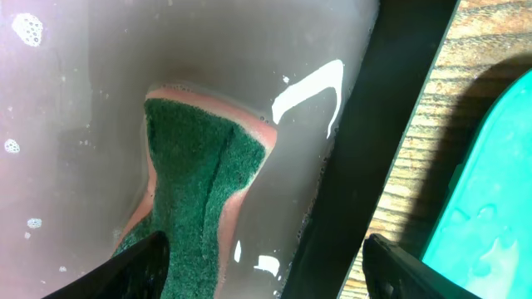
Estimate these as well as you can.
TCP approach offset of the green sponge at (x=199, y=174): 1.5 centimetres.
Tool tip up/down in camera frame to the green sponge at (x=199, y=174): Up.
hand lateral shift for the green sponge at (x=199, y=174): 2.4 centimetres to the left.
